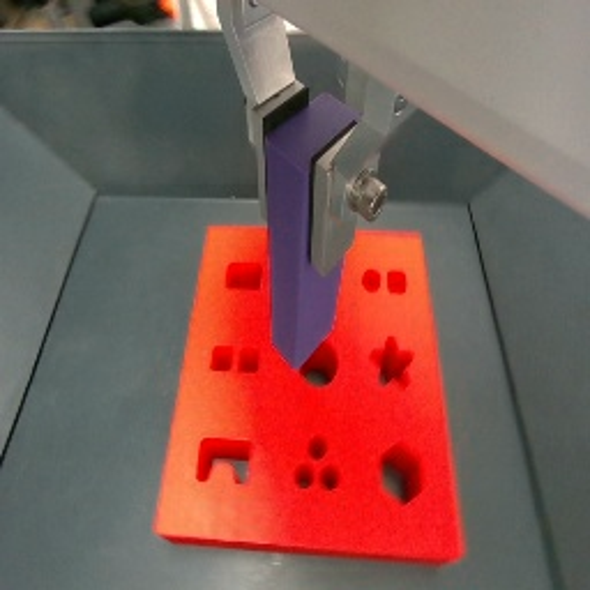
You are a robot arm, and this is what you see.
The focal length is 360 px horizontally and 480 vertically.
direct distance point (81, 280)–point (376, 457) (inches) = 14
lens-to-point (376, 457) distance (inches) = 11
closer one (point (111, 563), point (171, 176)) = point (111, 563)
